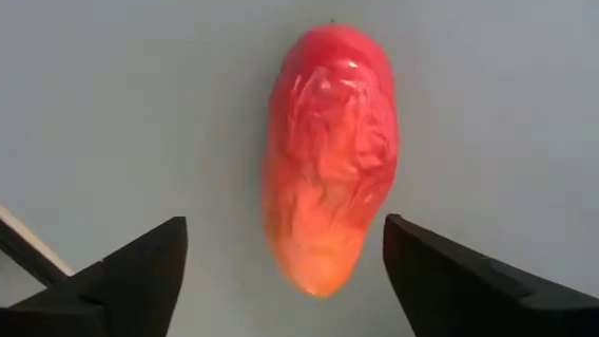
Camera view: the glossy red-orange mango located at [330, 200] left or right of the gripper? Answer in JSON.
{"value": "right"}
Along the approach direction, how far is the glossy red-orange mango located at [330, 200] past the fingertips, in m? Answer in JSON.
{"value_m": 0.035}
